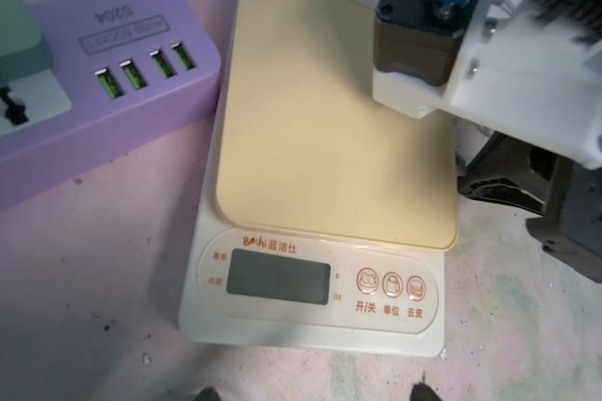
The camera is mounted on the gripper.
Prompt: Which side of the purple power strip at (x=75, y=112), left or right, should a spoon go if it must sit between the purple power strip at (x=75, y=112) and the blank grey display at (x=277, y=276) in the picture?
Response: right

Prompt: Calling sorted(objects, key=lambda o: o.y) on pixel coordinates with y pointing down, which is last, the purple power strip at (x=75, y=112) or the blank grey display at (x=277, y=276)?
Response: the blank grey display

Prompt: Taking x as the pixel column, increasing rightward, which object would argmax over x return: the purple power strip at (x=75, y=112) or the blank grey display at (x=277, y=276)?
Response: the blank grey display

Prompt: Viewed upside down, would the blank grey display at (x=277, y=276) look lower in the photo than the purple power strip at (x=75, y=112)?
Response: no

